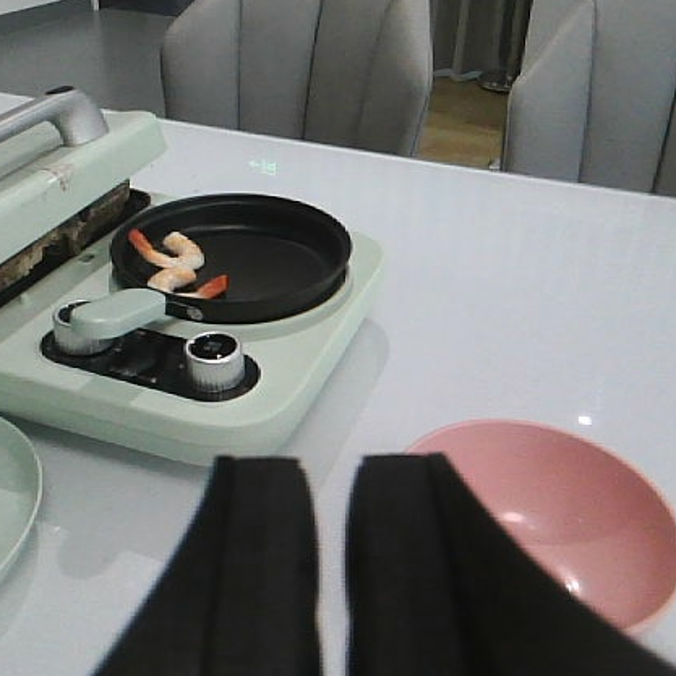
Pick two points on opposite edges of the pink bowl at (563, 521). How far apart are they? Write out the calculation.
True span ≈ 12.4 cm
Edges: (476, 419), (675, 593)
Apparent span = √((675 − 476)² + (593 − 419)²) = 264 px
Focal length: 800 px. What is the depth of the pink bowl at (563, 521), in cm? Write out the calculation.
Distance from the camera = focal length × true span ÷ apparent span = 800 × 12.4 ÷ 264 = 37.6 cm
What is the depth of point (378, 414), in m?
0.513
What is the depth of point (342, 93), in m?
1.370
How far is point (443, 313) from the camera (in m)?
0.627
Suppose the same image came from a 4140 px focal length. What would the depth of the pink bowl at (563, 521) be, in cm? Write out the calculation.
Distance from the camera = focal length × true span ÷ apparent span = 4140 × 12.4 ÷ 264 = 194.5 cm
